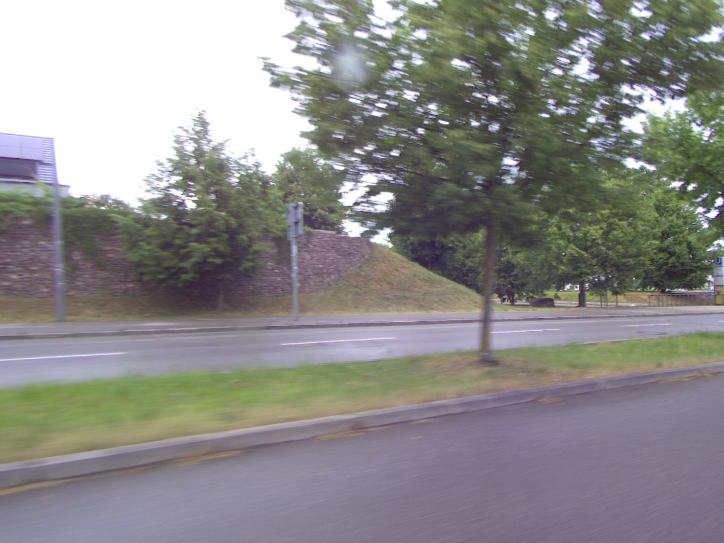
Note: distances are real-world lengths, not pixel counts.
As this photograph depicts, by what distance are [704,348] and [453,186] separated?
6973 mm

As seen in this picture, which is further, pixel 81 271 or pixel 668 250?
pixel 668 250

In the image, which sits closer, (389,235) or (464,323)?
(389,235)

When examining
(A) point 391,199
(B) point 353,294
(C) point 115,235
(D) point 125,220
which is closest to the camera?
(A) point 391,199

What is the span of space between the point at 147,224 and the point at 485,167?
44.9 feet

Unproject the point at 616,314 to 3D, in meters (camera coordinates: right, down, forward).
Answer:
(10.94, 1.78, 19.89)

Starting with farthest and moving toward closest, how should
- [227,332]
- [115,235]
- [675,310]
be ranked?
[675,310]
[115,235]
[227,332]

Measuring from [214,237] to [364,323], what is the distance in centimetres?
575

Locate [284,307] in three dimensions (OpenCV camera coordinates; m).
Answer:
(-3.10, 1.40, 19.36)

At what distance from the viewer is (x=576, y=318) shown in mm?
17689

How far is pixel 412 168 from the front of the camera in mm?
7261

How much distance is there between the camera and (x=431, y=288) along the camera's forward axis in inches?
925

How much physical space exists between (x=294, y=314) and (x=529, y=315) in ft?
30.8

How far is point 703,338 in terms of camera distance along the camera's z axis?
10598mm

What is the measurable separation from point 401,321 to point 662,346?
794 cm

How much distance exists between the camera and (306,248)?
2145 cm

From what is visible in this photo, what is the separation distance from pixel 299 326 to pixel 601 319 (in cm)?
1124

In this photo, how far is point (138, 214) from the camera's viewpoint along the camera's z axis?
1808cm

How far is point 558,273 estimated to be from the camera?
86.9ft

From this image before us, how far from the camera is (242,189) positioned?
17712mm

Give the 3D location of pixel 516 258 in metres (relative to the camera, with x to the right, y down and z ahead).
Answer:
(9.61, -0.79, 28.98)

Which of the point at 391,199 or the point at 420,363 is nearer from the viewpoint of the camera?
the point at 391,199

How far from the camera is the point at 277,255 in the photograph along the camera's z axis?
20577 millimetres
